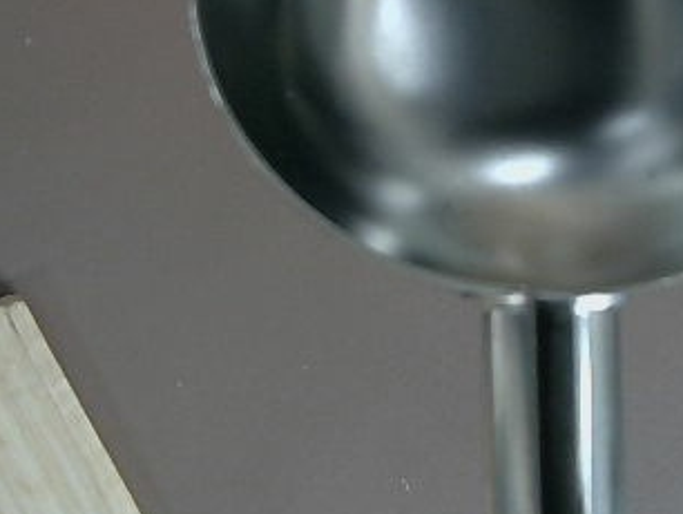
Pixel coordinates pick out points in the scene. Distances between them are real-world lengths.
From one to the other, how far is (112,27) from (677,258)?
0.299 meters

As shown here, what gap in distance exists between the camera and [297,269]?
1.272ft

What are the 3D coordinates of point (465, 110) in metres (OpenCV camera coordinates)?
(0.014, -0.017, 0.119)

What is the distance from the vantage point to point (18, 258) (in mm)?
390

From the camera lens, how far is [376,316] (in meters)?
0.390

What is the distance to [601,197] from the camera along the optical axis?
11.5 cm

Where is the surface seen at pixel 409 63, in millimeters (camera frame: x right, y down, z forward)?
(8, -23, 121)

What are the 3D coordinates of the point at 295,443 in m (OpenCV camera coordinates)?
(-0.016, 0.069, 0.401)

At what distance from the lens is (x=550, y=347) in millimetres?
108

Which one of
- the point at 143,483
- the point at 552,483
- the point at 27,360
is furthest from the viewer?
the point at 143,483

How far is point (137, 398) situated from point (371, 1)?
0.982 feet

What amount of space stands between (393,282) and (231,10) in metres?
0.272

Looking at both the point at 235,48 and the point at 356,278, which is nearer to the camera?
the point at 235,48

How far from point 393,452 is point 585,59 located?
297 mm

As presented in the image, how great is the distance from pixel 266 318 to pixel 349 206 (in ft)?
0.904

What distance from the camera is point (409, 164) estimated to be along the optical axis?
0.119 m

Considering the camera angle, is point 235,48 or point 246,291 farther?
point 246,291

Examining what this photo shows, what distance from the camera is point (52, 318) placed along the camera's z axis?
0.394m

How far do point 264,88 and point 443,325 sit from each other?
0.277m

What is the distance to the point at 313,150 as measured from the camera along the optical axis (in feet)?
0.396

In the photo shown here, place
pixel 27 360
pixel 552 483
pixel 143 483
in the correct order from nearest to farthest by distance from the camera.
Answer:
pixel 552 483 → pixel 27 360 → pixel 143 483

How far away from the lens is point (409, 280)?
0.387m

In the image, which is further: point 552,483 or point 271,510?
point 271,510
